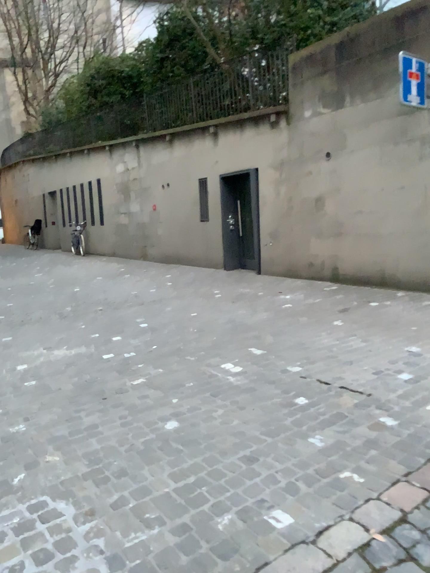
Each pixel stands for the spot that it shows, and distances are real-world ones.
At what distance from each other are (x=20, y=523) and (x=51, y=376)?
6.67 feet

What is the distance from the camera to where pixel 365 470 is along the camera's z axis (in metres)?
2.24

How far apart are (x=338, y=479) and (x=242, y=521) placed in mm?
525

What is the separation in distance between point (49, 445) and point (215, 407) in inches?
40.4

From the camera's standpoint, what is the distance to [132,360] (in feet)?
13.8

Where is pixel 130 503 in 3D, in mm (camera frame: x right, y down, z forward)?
(-378, 1003, 2123)

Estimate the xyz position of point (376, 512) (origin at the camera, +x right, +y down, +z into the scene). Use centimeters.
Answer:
(67, 95, 194)

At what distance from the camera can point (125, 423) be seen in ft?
9.69

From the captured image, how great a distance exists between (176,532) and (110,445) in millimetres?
891

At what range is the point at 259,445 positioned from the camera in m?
2.54

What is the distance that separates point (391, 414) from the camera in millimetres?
2748

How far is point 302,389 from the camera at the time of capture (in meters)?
3.21

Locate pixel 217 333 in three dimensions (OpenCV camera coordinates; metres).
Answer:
(0.03, 0.54, 4.78)

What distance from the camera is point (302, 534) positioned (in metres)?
1.84

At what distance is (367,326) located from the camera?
14.8 feet

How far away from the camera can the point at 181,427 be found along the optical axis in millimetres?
2824

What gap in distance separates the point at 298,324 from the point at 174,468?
106 inches
